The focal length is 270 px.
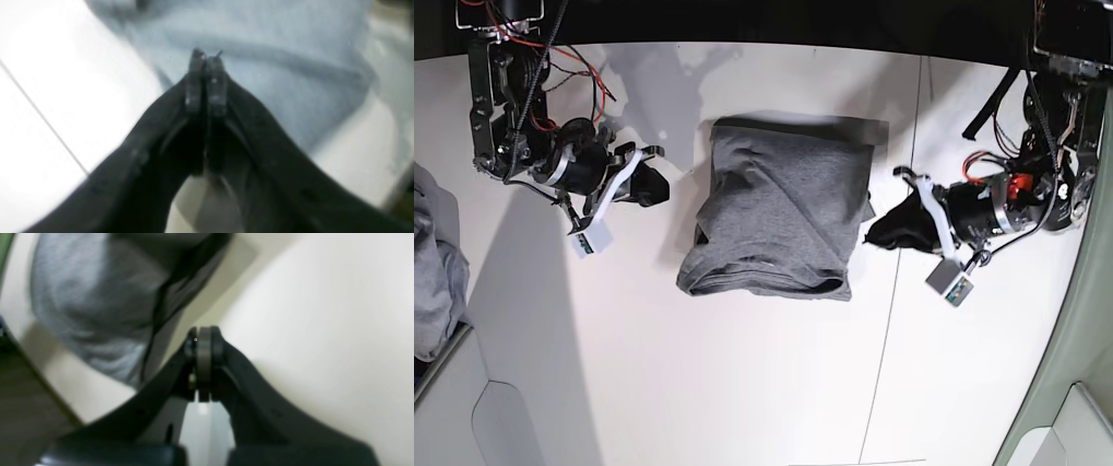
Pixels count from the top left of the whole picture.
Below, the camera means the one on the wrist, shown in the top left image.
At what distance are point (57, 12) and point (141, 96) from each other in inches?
3.63

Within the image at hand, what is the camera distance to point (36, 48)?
7.84 inches

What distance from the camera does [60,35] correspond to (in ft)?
0.671

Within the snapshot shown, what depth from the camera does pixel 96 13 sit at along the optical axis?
0.699ft

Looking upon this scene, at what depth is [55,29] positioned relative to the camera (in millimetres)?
204

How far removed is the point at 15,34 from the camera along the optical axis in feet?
0.642

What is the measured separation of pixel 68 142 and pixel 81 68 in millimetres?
56

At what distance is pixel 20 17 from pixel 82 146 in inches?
4.22

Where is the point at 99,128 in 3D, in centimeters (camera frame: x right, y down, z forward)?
(-7.9, 0.9, 20.4)

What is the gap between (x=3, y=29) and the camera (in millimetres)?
194

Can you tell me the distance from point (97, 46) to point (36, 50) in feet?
0.139

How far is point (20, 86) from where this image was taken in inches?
7.56

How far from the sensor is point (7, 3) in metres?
0.196

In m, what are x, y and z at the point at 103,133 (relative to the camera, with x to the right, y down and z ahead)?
(-0.077, 0.012, 0.204)
